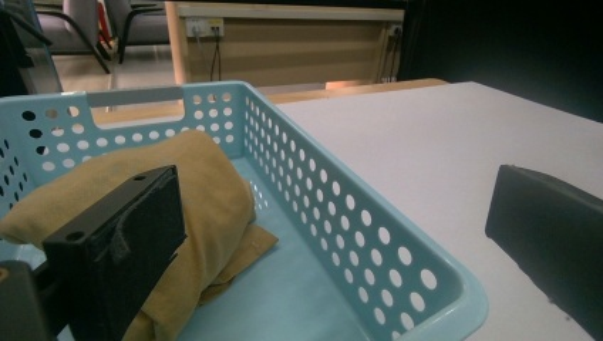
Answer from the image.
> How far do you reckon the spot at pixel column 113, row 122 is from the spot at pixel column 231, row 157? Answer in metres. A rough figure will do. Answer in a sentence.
From the spot at pixel column 113, row 122 to the spot at pixel column 231, row 157 it is 0.23m.
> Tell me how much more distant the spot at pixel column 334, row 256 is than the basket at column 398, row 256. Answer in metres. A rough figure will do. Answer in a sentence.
The range offset of the spot at pixel column 334, row 256 beyond the basket at column 398, row 256 is 0.05m.
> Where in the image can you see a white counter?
column 425, row 141
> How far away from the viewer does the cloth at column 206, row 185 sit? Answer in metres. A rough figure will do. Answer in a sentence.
The camera's distance to the cloth at column 206, row 185 comes out to 0.18m.
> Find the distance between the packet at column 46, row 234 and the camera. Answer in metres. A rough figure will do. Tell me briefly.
I can't find the packet in this picture.
